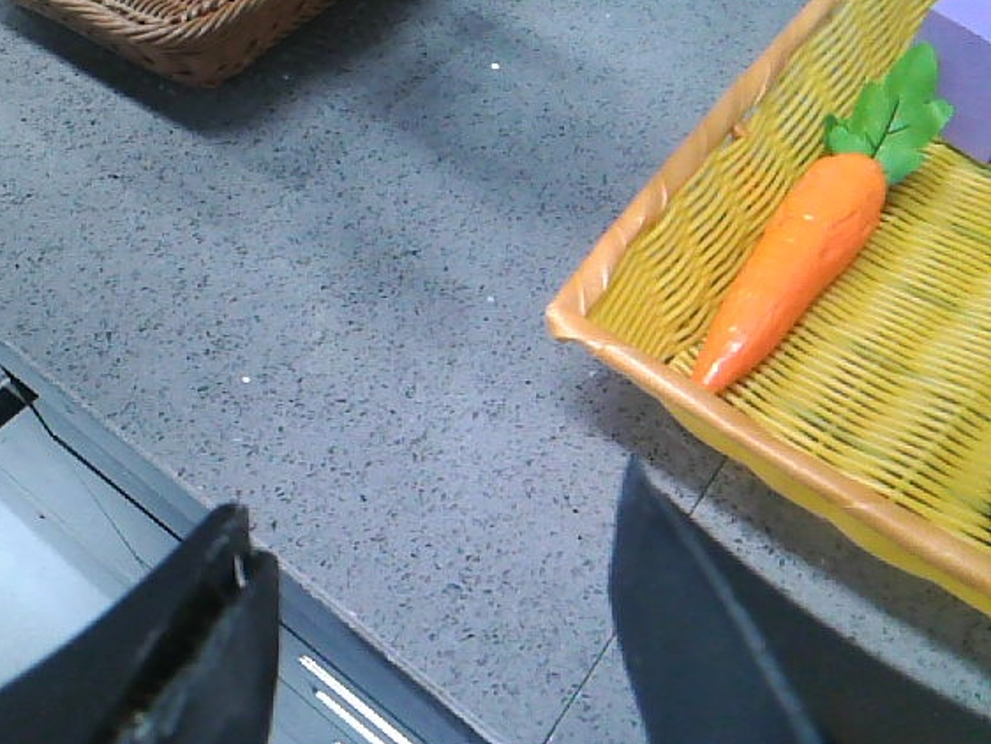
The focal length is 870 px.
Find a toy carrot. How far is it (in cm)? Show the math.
Pixel: (827, 215)
Endpoints: (787, 195), (861, 247)
Span in the image = sqrt((861 - 787)**2 + (247 - 195)**2) = 90 px
True span ~ 3.6 cm
Distance = focal length * true span / span in the image = 870 * 3.6 / 90 = 34.8 cm
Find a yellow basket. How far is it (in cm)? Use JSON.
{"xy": [863, 422], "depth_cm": 34.3}
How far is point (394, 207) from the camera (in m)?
0.43
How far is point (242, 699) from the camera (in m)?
0.10
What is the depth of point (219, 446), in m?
0.35
